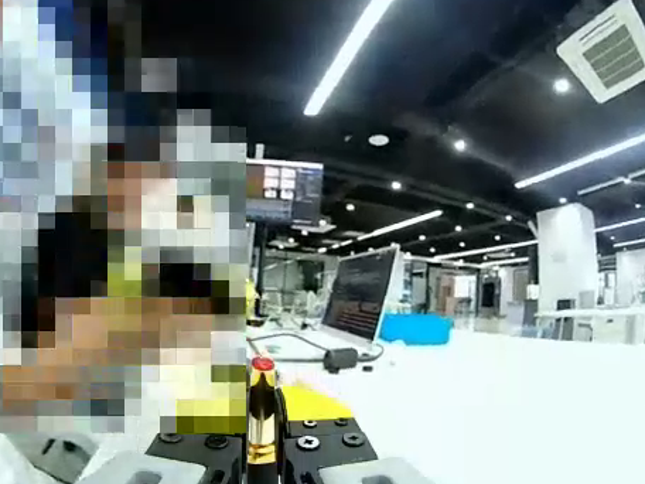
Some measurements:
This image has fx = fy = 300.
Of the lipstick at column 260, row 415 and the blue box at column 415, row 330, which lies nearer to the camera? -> the lipstick
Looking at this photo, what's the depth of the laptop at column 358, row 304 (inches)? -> about 29.8 inches
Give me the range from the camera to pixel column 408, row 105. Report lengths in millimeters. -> about 2727 millimeters
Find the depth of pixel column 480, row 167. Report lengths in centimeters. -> about 363.0 centimeters
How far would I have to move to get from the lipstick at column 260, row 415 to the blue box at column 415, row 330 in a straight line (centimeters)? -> about 87.6 centimeters
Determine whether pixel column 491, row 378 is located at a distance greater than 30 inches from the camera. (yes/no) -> no
